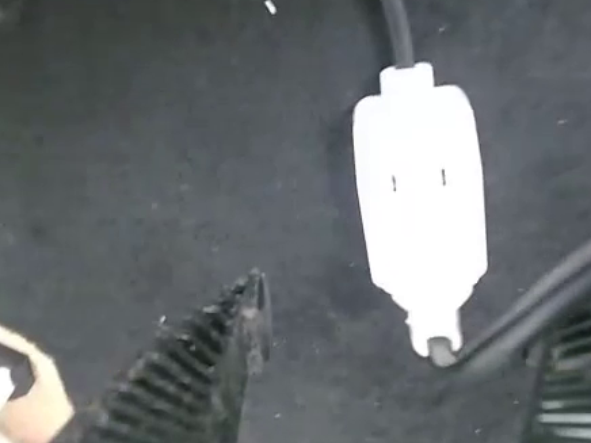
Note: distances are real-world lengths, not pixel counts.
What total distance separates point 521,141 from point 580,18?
0.109ft

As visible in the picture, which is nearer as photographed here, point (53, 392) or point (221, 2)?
point (221, 2)

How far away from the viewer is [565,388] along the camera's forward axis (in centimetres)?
9.3

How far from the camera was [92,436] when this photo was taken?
88 millimetres

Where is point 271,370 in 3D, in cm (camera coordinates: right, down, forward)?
(-0.8, 5.0, 20.9)

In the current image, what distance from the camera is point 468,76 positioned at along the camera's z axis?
0.509 feet

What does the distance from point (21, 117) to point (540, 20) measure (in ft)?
0.450

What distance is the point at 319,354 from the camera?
204 mm

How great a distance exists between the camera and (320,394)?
0.213m

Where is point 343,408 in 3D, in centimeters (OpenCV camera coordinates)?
(1.7, 6.5, 21.5)

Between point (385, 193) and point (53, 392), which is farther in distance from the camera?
point (53, 392)

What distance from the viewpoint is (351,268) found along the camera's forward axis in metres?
0.186

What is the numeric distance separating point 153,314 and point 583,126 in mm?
139

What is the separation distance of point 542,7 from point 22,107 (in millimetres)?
136

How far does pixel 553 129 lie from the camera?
0.160 m

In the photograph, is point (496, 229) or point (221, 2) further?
point (496, 229)

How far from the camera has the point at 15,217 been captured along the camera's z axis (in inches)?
7.32

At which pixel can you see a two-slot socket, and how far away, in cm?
(420, 193), 14.8 cm
